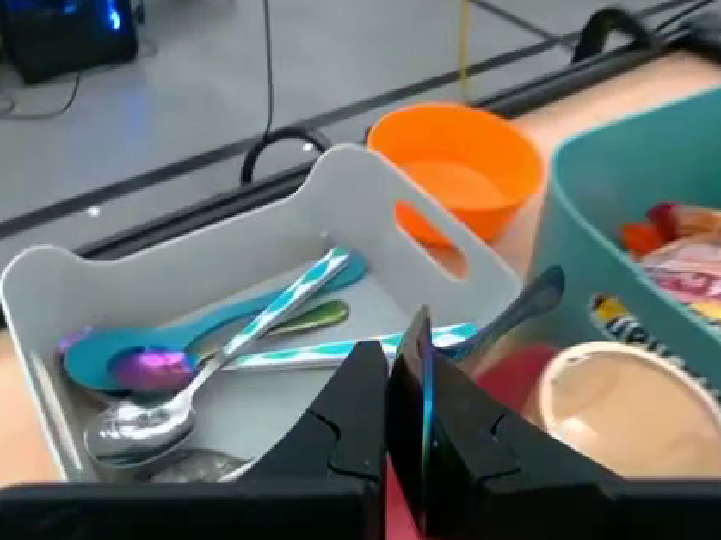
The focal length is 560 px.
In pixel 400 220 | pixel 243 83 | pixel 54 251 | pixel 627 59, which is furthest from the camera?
pixel 243 83

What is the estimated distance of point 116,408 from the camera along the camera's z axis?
25.0 cm

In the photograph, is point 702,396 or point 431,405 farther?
point 702,396

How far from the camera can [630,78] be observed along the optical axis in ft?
1.89

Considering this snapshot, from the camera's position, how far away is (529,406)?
18.3cm

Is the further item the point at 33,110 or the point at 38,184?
the point at 33,110

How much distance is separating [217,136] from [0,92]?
34.54 inches

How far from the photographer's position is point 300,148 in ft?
5.84

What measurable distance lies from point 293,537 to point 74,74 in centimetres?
249.2

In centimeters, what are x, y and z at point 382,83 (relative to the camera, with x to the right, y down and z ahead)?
(8.6, -75.0, 223.6)

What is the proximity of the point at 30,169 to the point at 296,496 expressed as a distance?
2.00 metres

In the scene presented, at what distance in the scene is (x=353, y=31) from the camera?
2.54 m

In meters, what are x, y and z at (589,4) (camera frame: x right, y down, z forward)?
(1.202, -1.402, 2.966)

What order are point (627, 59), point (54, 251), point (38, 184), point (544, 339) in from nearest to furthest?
1. point (54, 251)
2. point (544, 339)
3. point (627, 59)
4. point (38, 184)

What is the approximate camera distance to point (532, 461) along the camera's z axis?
2.42 inches

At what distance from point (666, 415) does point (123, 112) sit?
2109mm

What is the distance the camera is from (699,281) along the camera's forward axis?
246 mm

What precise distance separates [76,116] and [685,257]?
2104mm

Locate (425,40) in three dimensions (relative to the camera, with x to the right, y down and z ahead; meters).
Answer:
(0.292, -1.040, 2.524)

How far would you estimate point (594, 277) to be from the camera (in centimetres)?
22.8

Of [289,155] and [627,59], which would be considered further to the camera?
[289,155]

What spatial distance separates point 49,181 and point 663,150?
1.78 metres

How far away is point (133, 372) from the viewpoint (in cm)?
25.8
